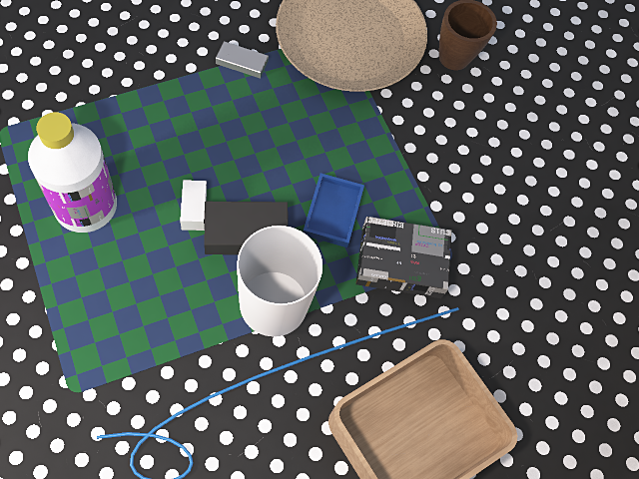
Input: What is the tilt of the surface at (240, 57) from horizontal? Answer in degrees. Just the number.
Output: 0
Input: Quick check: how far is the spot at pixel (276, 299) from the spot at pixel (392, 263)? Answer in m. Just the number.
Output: 0.122
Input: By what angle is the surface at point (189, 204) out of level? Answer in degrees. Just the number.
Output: 0
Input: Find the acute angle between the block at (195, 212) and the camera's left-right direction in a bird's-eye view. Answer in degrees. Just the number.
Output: 89
